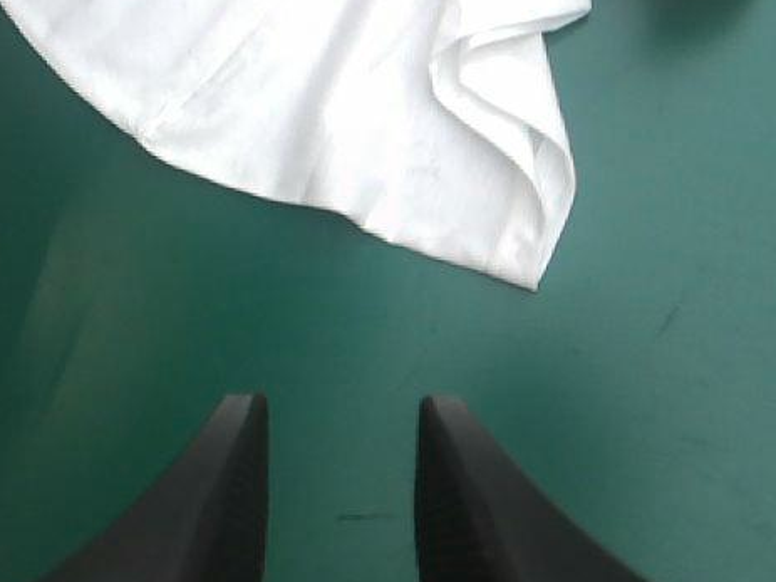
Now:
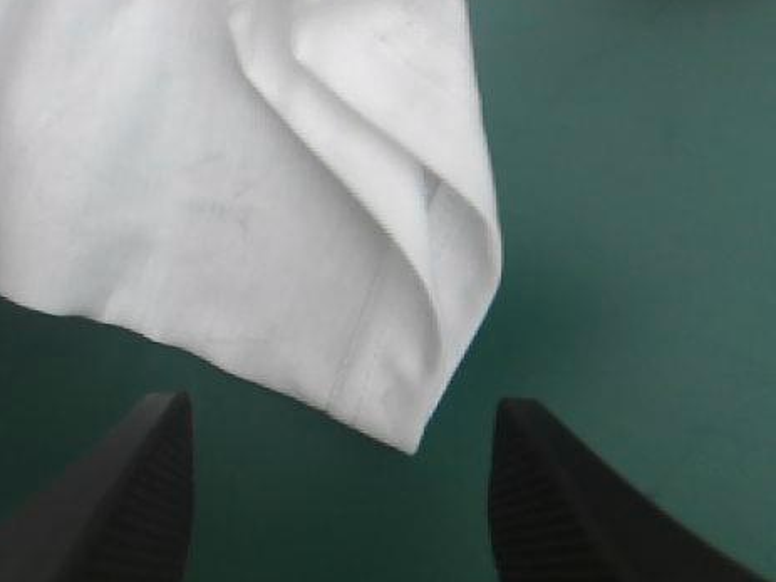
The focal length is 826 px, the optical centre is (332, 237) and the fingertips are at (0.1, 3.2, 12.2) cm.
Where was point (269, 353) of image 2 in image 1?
[452, 242]
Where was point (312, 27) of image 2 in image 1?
[469, 65]
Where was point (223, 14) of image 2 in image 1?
[424, 66]
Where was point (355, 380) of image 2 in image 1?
[500, 248]
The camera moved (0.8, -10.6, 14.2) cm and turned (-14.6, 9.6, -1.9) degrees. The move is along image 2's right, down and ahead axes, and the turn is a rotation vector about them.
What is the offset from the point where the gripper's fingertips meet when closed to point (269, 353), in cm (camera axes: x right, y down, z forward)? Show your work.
In image 1: (452, 242)
Lens distortion: small
With the camera's turn undone = (452, 242) rotated by (14.6, -9.6, 1.9) degrees = (317, 30)
Shift in y = 30 - 353 = -323 px
Pixels from centre = 30 - 237 = -207 px
Depth = (focal length * move down - pixels from centre * move ahead) / shift = (826 * (-10.6) - (-207) * 14.2) / (-323) = (-8755.6 - (-2939.4)) / (-323) = -5816.2 / (-323) = 18.0 cm
Right of the camera = (x - centre x) * depth / focal length = (269 - 332) * 18.0 / 826 = -1.4 cm
Down from the camera = (y - centre y) * depth / focal length = (353 - 237) * 18.0 / 826 = 2.5 cm
Offset = (right, down, depth) - fingertips = (-1.4, 2.5, 18.0) - (0.1, 3.2, 12.2) = (-1.5, -0.7, 5.8) cm
Between the fingers? no
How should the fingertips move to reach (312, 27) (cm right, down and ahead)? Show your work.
In image 1: (469, 65)
Lens distortion: small
With the camera's turn undone = (469, 65) rotated by (14.6, -9.6, 1.9) degrees = (344, -165)
Shift in y = -165 - 27 = -192 px
Pixels from centre = -165 - 237 = -402 px
Depth = (focal length * move down - pixels from centre * move ahead) / shift = (826 * (-10.6) - (-402) * 14.2) / (-192) = (-8755.6 - (-5708.4)) / (-192) = -3047.2 / (-192) = 15.9 cm
Right of the camera = (x - centre x) * depth / focal length = (312 - 332) * 15.9 / 826 = -0.4 cm
Down from the camera = (y - centre y) * depth / focal length = (27 - 237) * 15.9 / 826 = -4.0 cm
Offset = (right, down, depth) - fingertips = (-0.4, -4.0, 15.9) - (0.1, 3.2, 12.2) = (-0.5, -7.2, 3.7) cm
Between the fingers? no
